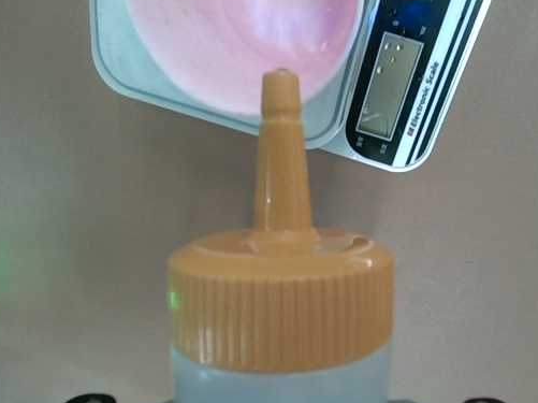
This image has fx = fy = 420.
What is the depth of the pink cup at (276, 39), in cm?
22.9
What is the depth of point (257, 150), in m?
0.282
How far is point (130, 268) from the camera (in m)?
0.362
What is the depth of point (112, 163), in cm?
31.1
